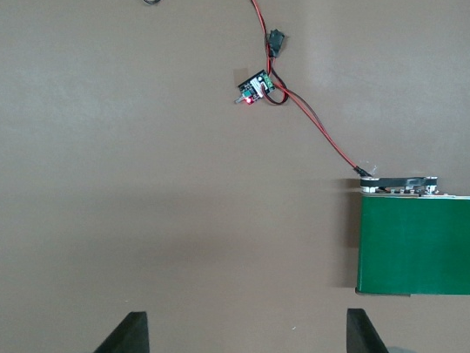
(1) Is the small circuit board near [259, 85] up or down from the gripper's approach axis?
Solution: The gripper should go up.
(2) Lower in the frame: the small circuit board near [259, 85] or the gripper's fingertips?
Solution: The gripper's fingertips are lower in the frame.
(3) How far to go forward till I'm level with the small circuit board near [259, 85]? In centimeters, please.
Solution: Estimated 38.6 centimeters.
